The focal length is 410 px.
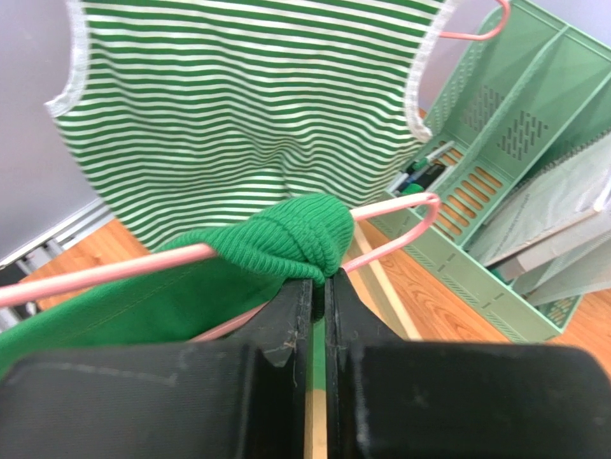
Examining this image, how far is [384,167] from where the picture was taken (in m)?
0.426

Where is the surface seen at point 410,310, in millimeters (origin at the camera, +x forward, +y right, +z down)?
(588, 153, 117)

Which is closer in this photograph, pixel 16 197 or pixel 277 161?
pixel 277 161

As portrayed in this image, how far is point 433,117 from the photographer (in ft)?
2.090

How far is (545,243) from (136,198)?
18.07 inches

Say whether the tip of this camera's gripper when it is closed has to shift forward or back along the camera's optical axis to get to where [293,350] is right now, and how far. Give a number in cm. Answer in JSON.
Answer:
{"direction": "back", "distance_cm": 7.4}

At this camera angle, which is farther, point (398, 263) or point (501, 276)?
point (398, 263)

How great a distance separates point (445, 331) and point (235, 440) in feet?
1.958

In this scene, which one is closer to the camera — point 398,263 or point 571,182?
point 571,182

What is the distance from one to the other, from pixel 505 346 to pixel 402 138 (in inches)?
15.18

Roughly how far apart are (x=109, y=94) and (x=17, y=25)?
168 mm

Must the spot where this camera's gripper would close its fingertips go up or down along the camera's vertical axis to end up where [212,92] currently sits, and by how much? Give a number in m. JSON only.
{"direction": "up", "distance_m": 0.140}

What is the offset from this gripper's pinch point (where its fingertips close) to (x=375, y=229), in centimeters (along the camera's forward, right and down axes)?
(50.1, 10.7, -1.6)

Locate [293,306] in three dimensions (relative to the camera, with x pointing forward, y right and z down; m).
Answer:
(0.102, -0.003, 0.019)

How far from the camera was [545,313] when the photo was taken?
0.596 metres

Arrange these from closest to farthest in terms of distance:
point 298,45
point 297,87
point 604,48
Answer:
point 298,45
point 297,87
point 604,48

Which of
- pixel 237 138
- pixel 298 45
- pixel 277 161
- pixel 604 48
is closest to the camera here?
pixel 298 45

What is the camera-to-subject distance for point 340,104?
1.268 ft

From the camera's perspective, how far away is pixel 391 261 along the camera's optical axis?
62.5 cm

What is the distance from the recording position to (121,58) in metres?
0.335

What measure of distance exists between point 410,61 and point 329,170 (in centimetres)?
15.4

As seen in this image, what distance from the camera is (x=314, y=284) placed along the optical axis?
12.3 cm

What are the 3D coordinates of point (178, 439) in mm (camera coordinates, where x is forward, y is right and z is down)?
(30, -9, 15)

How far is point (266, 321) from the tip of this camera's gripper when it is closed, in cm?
5.8

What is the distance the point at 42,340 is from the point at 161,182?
0.340m

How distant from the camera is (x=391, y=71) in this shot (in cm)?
34.9

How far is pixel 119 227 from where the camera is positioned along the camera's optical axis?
60.6 centimetres
